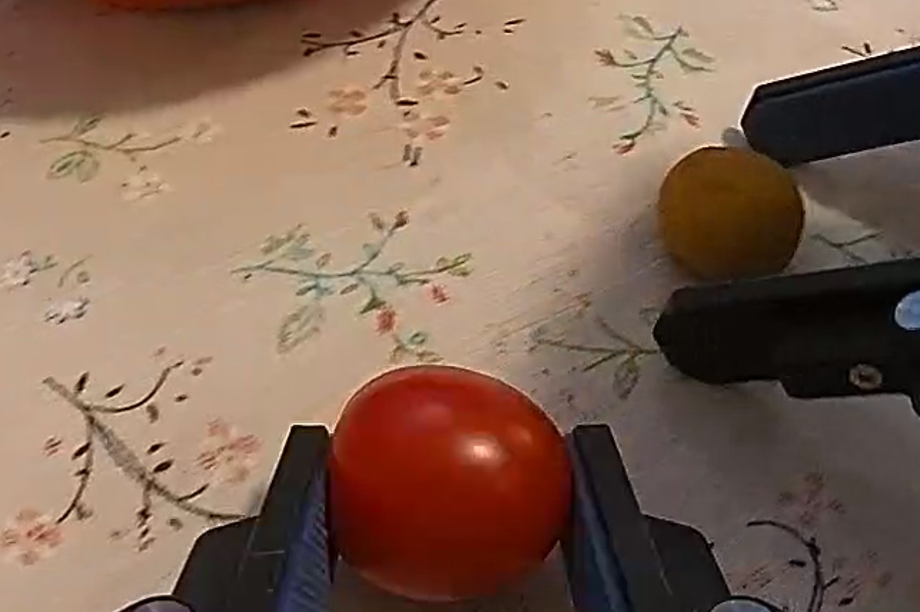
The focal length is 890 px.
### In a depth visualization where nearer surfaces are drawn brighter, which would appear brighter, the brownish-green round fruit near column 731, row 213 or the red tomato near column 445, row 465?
The red tomato

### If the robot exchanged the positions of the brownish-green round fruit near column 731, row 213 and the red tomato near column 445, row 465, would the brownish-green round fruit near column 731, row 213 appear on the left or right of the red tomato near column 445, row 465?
Left

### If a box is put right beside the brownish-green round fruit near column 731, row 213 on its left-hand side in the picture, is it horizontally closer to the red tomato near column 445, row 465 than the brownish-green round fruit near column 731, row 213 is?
Yes

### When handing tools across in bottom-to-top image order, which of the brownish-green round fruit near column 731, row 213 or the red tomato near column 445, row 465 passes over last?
The brownish-green round fruit

